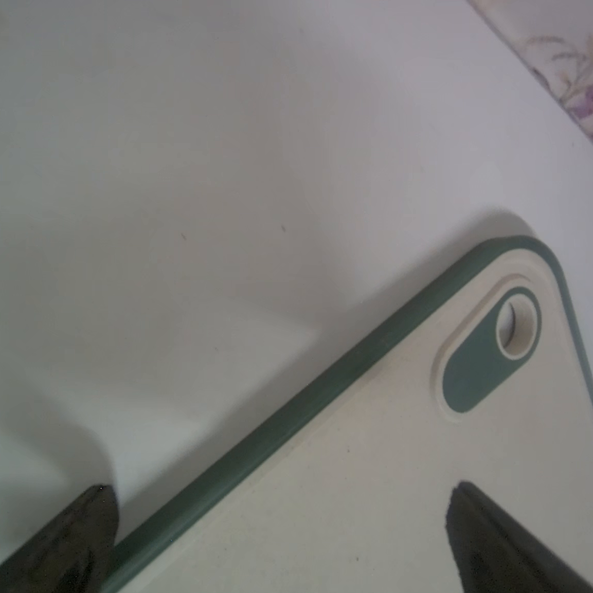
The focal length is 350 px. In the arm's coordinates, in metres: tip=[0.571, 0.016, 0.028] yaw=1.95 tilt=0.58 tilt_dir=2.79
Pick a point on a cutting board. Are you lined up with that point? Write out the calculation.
Cutting board: pixel (304, 528)
Where the gripper would land: (261, 465)
Gap right in the image ≈ 0.017 m
Gap up in the image ≈ -0.025 m
Image right, in the arm's axes = (cos(yaw), sin(yaw)) = (cos(1.95), sin(1.95)) = (-0.370, 0.929)
Image up, in the arm's axes = (-sin(yaw), cos(yaw)) = (-0.929, -0.370)
Move = gap right × image right + gap up × image up = 0.017 × (-0.370, 0.929) + (-0.025) × (-0.929, -0.370) = (0.017, 0.025) m
Target = tip + move = (0.571, 0.016) + (0.017, 0.025) = (0.588, 0.041) m
Distance to move = √(0.017² + 0.025²) = 0.030 m
Lined up (within 0.02 m)? 0.030 ≥ 0.02, so no
